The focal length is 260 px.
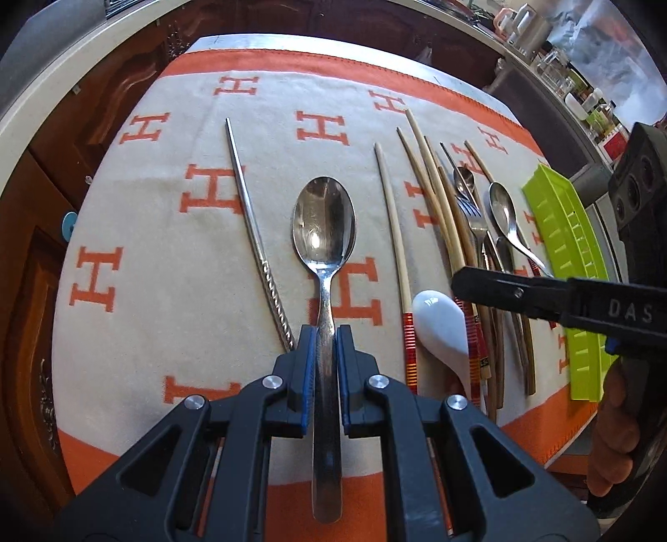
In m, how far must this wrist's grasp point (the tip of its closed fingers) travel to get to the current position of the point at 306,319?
0.019

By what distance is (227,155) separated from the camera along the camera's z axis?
7.02 inches

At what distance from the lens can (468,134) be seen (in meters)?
0.272

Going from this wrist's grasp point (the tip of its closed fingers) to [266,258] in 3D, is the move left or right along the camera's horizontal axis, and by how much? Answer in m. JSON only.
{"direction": "left", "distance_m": 0.036}

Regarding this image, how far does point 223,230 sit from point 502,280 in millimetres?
165

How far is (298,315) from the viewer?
14.6 centimetres

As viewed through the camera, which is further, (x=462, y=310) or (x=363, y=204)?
(x=363, y=204)

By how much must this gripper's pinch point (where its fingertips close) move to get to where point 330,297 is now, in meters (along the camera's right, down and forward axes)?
(0.002, -0.014, 0.023)

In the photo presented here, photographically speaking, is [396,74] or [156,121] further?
[396,74]

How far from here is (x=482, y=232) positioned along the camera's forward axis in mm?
182

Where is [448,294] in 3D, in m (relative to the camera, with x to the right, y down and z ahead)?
(0.089, 0.023, 0.172)

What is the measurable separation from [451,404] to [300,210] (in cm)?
13.7

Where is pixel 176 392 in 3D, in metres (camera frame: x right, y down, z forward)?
(-0.085, 0.073, 0.113)

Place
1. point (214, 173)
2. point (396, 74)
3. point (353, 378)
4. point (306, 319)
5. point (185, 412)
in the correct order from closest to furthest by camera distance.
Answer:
point (185, 412)
point (353, 378)
point (306, 319)
point (214, 173)
point (396, 74)

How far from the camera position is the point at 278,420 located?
0.066m

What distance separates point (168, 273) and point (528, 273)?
0.312m

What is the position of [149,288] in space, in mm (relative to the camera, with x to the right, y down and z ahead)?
(-109, 16, 131)

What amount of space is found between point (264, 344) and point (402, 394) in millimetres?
87

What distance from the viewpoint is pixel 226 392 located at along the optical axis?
120 millimetres

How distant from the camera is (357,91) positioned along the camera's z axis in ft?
0.823

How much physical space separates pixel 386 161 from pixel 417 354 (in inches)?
6.26

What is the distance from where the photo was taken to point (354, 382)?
0.081 metres

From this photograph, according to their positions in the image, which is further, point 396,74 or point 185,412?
point 396,74

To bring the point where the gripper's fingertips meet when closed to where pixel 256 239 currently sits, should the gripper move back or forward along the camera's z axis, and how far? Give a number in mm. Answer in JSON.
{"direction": "forward", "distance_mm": 24}

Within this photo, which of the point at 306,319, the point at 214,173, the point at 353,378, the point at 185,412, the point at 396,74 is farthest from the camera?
the point at 396,74

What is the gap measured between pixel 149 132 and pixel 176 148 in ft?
0.152

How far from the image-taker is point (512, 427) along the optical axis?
140 millimetres
